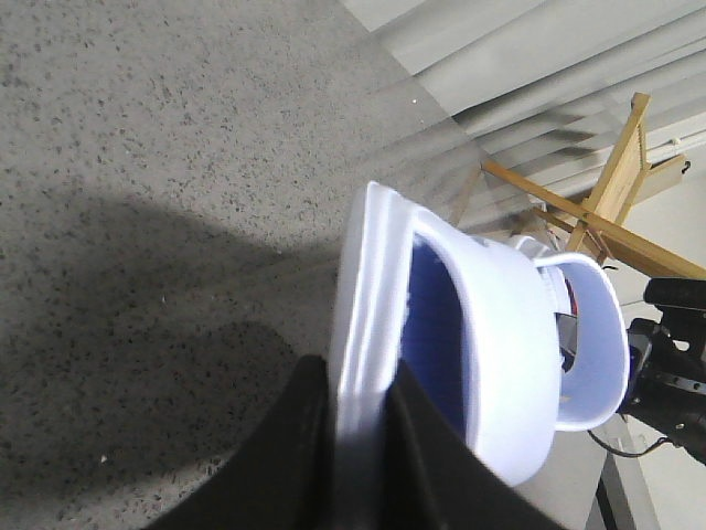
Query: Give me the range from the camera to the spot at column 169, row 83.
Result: 26.8 cm.
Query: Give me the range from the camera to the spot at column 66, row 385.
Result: 17.6 cm.
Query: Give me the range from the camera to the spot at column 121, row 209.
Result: 21.8 cm.
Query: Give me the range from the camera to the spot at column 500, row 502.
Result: 6.7 cm.
